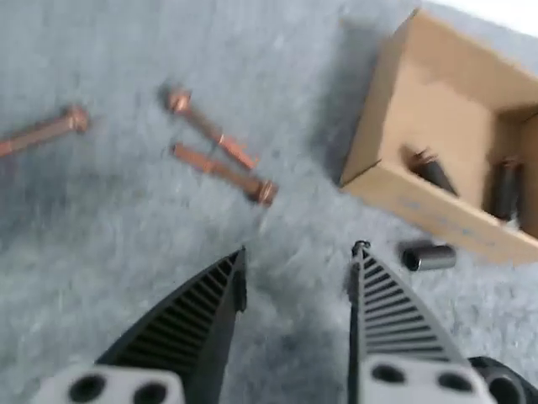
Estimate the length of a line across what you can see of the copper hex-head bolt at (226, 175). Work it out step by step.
True size ≈ 7.3 cm
Endpoints: (173, 153), (274, 196)
Apparent size = √((274 - 173)² + (196 - 153)²) = 110 px
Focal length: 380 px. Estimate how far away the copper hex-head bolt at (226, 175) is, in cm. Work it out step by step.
Distance from the camera = focal length × true size / apparent size = 380 × 7.3 / 110 = 25.2 cm
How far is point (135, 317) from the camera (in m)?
0.22
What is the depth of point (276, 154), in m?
0.28
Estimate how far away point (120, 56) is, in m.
0.27
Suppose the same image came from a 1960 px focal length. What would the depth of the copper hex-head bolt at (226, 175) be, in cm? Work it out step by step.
Distance from the camera = focal length × true size / apparent size = 1960 × 7.3 / 110 = 130.1 cm
